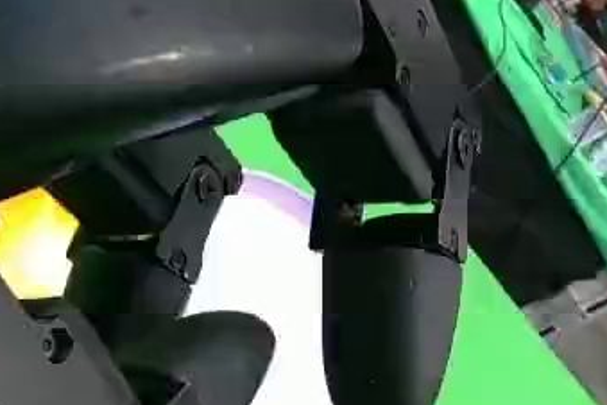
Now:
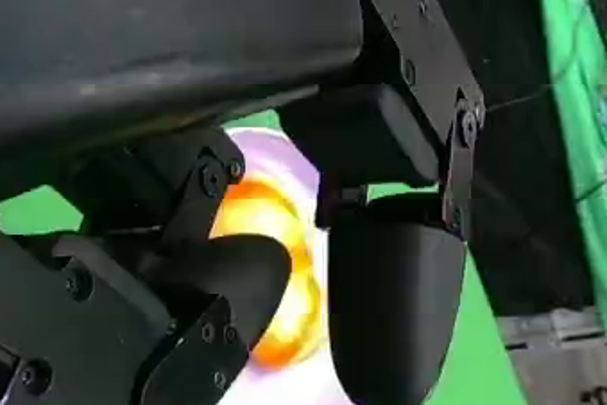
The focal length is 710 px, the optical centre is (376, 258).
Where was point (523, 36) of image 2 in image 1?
[453, 32]
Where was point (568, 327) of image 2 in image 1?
[588, 297]
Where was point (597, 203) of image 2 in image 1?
[575, 168]
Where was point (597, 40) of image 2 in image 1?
[523, 18]
